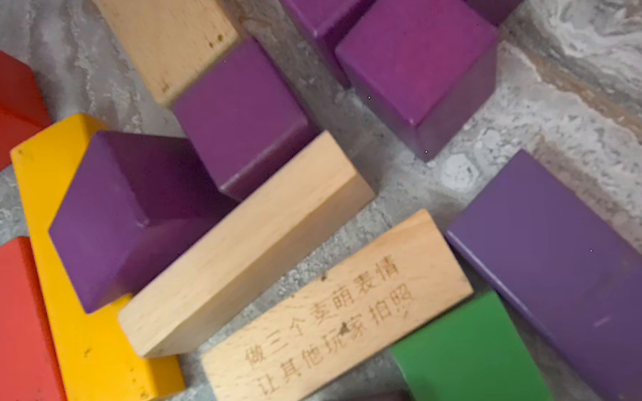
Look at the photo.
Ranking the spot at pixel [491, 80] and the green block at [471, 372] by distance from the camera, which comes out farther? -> It's the spot at pixel [491, 80].
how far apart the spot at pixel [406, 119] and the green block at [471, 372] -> 2.4 inches or so.
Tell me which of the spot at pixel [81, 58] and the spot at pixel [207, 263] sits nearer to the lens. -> The spot at pixel [207, 263] is the nearer one.
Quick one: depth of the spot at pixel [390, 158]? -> I'd estimate 5.7 inches.
